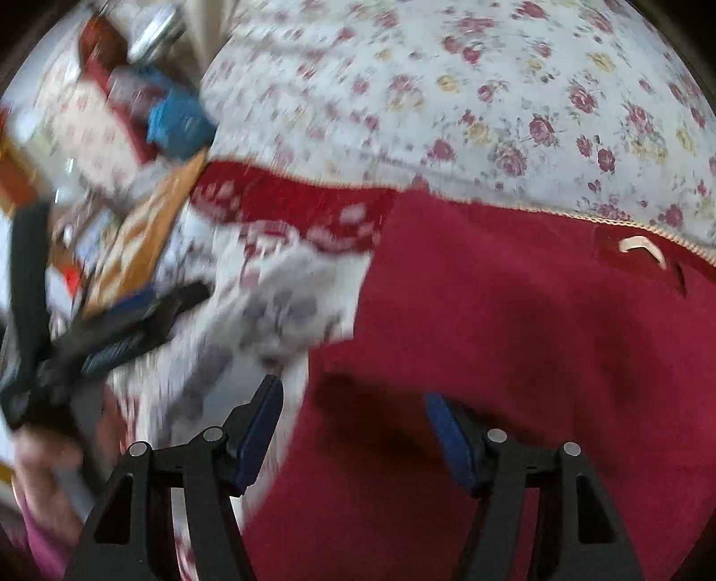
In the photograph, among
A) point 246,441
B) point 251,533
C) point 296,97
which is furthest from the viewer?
point 296,97

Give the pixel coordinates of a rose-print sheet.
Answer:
[492, 89]

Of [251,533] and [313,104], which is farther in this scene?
[313,104]

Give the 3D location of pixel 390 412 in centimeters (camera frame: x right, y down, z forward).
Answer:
(1.7, 4.9, 12.2)

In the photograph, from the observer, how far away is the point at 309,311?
211mm

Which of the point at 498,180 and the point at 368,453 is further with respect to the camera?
the point at 498,180

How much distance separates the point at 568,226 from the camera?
166 mm

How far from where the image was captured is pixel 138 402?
0.260 meters

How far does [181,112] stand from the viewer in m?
0.562

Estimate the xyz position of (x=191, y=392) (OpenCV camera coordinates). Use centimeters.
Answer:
(-13.9, 7.2, 19.8)

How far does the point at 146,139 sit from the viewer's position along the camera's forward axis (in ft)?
1.878

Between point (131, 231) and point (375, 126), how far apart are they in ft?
1.474

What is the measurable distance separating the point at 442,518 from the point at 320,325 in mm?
147

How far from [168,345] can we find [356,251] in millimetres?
267

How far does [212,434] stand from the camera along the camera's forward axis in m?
0.071

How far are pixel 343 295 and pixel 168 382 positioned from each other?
212 mm

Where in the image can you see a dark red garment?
(514, 322)

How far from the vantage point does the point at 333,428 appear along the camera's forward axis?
0.130 meters

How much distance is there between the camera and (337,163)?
0.344 m
